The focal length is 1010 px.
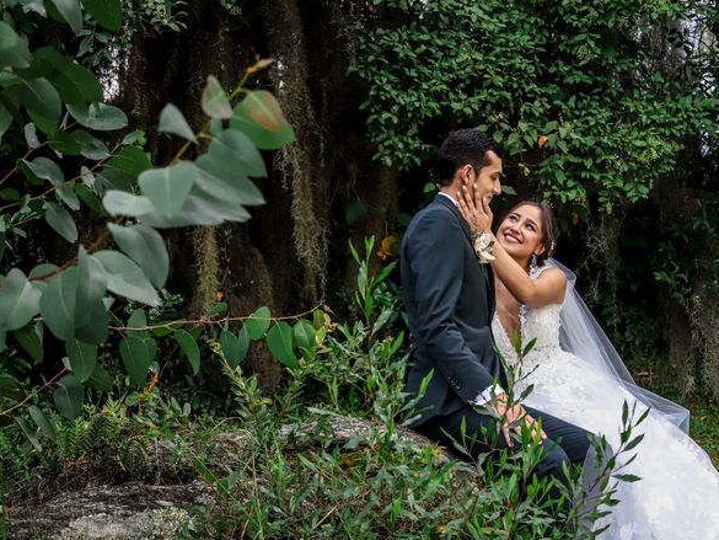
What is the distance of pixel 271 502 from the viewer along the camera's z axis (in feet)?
9.03

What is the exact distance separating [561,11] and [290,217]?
2141 mm

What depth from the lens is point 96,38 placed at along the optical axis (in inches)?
212

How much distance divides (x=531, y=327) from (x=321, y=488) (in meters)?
2.25

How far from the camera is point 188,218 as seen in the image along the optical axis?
3.76 ft

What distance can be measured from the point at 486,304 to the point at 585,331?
135 centimetres

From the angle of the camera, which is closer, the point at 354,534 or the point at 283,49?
the point at 354,534

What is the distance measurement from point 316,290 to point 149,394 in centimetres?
318

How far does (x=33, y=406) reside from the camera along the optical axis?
7.81 feet

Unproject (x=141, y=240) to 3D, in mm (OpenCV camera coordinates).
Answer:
(-268, -36, 1244)

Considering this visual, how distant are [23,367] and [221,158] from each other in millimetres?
4843

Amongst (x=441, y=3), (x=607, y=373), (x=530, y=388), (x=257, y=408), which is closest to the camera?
(x=530, y=388)

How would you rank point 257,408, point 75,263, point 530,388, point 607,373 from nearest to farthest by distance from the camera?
point 75,263 < point 530,388 < point 257,408 < point 607,373

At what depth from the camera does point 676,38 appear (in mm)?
6986

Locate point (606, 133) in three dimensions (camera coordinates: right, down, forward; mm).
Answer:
(1534, -847, 6229)

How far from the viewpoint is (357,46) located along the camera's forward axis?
19.9ft

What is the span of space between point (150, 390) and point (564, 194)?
3215 mm

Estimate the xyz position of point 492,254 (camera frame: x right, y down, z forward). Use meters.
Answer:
(0.54, -0.07, 4.10)

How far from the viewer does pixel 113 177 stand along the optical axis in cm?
201

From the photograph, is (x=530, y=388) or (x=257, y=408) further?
(x=257, y=408)

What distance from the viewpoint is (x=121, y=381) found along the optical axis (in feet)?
18.6

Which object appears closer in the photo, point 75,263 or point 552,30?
point 75,263

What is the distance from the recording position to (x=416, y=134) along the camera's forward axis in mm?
6230
